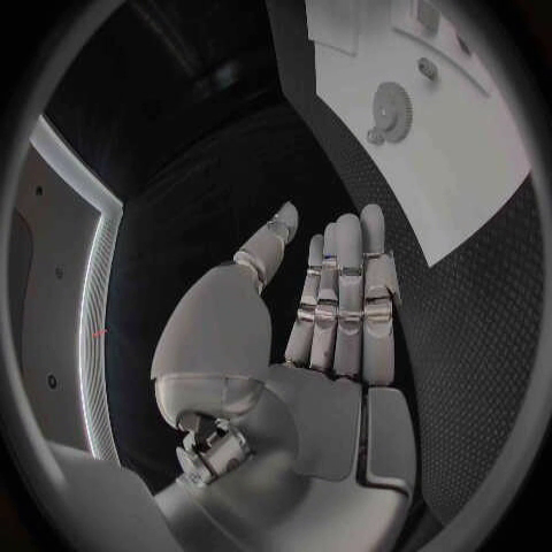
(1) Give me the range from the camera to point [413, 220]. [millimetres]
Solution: 154 millimetres
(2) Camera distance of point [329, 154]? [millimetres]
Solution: 366 millimetres
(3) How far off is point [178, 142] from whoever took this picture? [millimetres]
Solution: 1053 millimetres
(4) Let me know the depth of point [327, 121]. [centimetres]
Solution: 30.3 centimetres
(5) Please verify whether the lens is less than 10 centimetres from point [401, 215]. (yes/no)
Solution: no
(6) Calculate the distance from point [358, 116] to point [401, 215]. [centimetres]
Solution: 15.0 centimetres
